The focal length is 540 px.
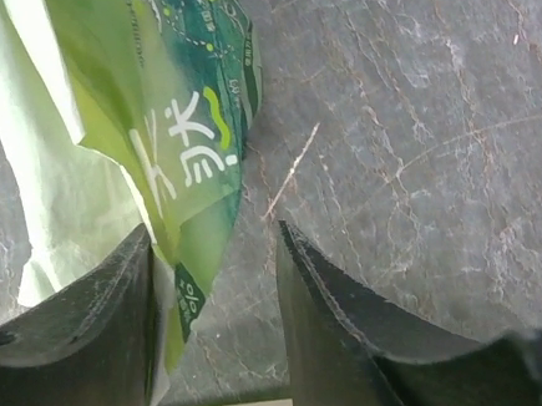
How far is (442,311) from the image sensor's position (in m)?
0.342

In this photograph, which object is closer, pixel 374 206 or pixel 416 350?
pixel 416 350

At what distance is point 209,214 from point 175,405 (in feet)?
0.676

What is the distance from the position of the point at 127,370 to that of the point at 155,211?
0.054 meters

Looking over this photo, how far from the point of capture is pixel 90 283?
9.9 centimetres

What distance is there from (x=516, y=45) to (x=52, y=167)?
0.311 metres

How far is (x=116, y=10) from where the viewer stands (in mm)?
152

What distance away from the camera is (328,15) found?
0.332 metres

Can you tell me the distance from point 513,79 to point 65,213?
0.994 ft

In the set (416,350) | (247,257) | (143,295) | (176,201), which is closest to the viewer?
(416,350)

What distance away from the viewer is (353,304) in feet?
0.303

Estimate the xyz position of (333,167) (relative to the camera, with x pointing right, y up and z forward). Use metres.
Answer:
(0.038, 0.022, 0.335)

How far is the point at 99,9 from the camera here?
0.145m

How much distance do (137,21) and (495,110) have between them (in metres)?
0.254

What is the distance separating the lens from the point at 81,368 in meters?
0.066

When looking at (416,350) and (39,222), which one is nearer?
(416,350)

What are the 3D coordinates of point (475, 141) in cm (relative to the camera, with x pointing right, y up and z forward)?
(12.5, 3.8, 34.0)

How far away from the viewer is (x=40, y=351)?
0.067 m

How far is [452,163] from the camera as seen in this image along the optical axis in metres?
0.340

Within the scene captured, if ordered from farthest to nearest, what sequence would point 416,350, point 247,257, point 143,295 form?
point 247,257, point 143,295, point 416,350

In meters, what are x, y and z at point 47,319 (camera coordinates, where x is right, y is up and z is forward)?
(-0.035, -0.018, 0.082)

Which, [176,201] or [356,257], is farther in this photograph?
[356,257]

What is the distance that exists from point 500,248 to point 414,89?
11.1 cm
